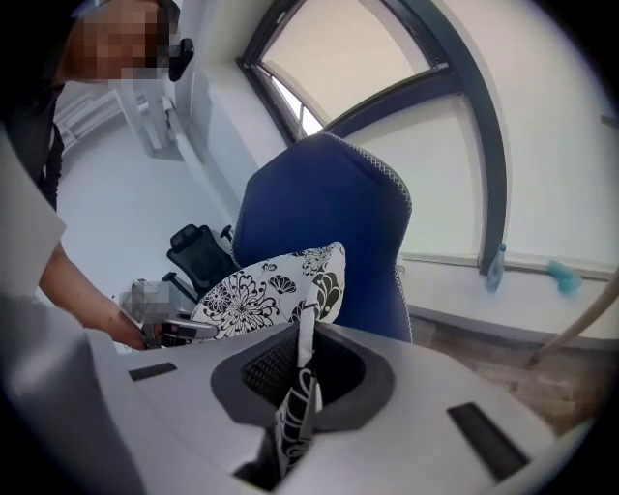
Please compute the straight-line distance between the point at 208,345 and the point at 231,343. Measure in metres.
0.013m
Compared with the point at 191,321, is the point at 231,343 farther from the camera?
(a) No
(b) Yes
(a) No
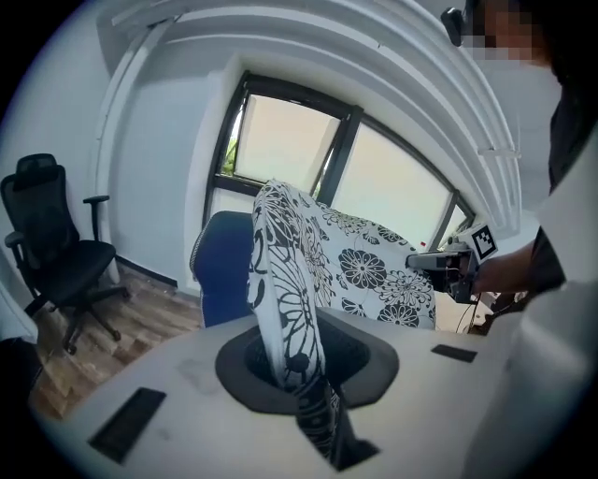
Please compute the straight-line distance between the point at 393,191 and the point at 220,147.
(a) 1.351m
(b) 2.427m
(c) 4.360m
(a) 1.351m
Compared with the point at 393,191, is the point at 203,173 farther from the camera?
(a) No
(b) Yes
(a) No
